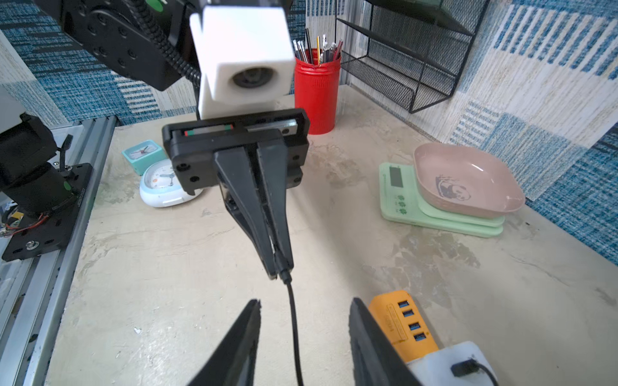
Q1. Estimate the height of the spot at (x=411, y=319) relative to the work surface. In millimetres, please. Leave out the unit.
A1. 30

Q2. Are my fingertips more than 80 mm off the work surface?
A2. Yes.

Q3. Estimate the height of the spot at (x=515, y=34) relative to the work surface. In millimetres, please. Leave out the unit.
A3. 210

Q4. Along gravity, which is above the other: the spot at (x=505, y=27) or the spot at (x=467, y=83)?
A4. spot at (x=505, y=27)

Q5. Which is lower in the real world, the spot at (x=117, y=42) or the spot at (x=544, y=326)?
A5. spot at (x=544, y=326)

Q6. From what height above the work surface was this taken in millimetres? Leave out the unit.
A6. 291

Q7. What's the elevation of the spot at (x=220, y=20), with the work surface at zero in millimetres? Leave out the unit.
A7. 276

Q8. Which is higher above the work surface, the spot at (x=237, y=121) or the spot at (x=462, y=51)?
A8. spot at (x=237, y=121)

